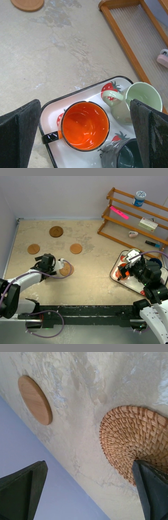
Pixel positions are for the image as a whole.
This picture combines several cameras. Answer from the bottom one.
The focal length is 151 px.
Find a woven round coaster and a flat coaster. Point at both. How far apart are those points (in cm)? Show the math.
Woven round coaster: at (147, 439), depth ≈ 12.7 cm
Flat coaster: at (34, 399), depth ≈ 24.9 cm
Offset across the image ≈ 16.1 cm
Depth offset = 24.9 - 12.7 = 12.2 cm
Distance = √(offset across the image² + depth offset²) = √(16.1² + 12.2²) = 20.2 cm
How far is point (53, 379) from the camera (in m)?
0.188
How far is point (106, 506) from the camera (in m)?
0.321
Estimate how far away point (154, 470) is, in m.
0.108
